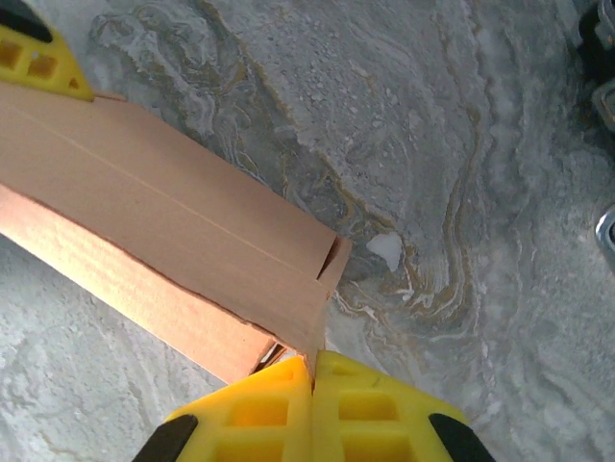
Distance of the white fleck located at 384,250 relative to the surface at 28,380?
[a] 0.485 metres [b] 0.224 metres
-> b
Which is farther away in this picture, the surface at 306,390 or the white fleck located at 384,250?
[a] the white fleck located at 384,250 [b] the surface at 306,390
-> a
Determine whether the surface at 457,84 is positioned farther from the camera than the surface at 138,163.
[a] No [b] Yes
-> b
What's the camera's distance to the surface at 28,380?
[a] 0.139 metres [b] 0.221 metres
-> b
